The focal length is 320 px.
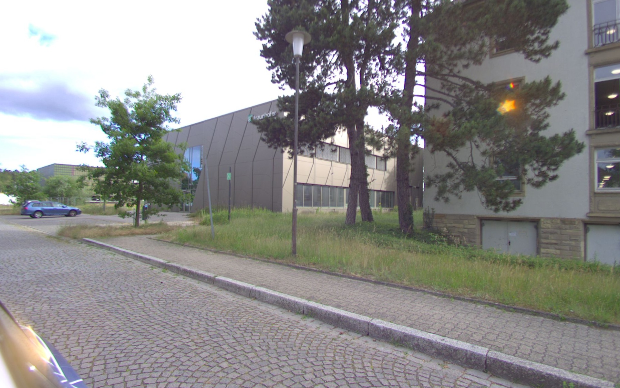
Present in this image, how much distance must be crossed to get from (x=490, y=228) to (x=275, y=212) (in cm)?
1466

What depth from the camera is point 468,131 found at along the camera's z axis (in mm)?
8970

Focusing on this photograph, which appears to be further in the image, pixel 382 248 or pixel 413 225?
pixel 413 225

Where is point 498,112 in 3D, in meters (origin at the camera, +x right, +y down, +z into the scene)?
(6.36, -2.59, 10.62)

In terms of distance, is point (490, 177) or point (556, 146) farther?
point (556, 146)

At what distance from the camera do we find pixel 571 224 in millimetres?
14279

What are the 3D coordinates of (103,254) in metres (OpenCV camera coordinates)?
(-5.98, 1.79, 9.55)

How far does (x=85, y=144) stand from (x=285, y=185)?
49.0 ft

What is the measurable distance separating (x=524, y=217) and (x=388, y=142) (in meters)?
10.3

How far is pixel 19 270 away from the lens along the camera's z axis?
686 centimetres

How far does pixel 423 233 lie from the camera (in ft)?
55.1

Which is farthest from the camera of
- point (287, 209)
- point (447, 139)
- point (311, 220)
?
point (287, 209)

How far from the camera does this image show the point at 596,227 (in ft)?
46.0

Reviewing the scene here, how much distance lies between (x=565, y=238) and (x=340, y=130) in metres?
11.5

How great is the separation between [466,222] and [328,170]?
1584 cm

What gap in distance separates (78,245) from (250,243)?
6.83 m

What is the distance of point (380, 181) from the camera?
3910 cm

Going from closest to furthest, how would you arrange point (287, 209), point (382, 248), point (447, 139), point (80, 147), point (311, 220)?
point (382, 248) < point (447, 139) < point (80, 147) < point (311, 220) < point (287, 209)

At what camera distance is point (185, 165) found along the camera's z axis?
51.3ft

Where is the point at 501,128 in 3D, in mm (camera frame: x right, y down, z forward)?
(5860, -1870, 9643)

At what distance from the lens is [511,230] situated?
52.8ft

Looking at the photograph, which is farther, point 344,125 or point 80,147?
point 80,147

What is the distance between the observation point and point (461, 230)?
1724 centimetres
